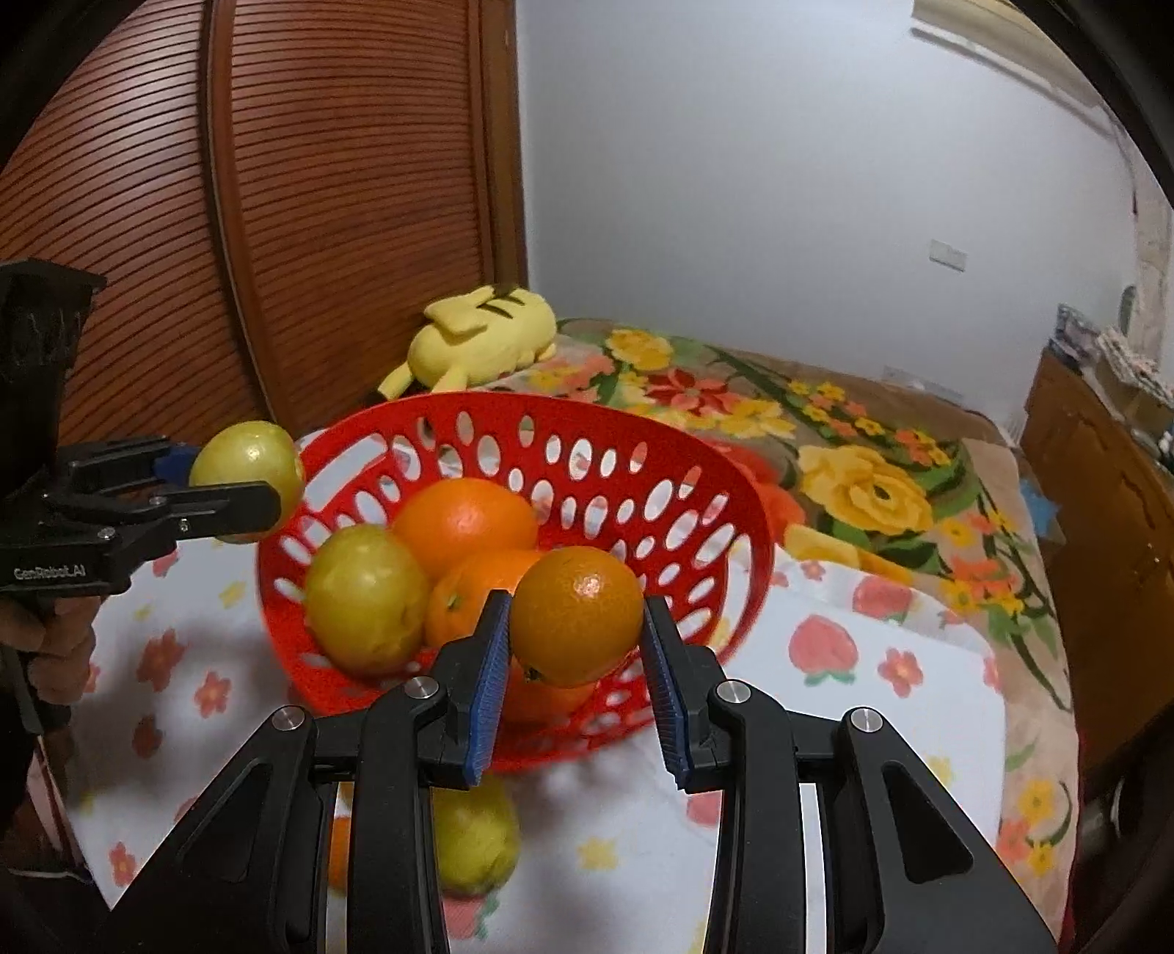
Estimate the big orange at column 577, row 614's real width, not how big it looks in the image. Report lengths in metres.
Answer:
0.033
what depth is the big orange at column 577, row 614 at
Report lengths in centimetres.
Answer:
10.5
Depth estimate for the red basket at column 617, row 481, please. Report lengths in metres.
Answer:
0.286
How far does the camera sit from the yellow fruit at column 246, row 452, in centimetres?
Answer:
13.0
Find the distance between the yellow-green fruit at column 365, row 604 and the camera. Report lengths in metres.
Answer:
0.164
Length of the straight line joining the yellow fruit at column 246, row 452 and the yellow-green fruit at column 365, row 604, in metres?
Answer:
0.076
